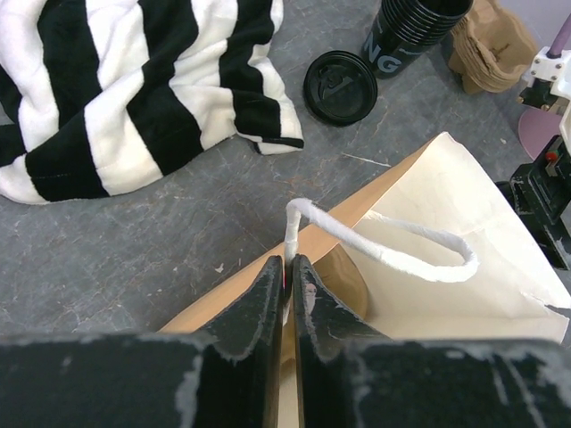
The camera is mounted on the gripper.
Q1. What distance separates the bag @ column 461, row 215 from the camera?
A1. 7.6 inches

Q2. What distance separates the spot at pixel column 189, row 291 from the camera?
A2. 16.0 inches

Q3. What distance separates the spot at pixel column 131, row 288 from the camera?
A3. 15.5 inches

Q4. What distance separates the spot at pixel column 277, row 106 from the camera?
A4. 17.4 inches

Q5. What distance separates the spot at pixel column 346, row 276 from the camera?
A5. 15.0 inches

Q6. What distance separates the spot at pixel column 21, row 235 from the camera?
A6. 15.0 inches

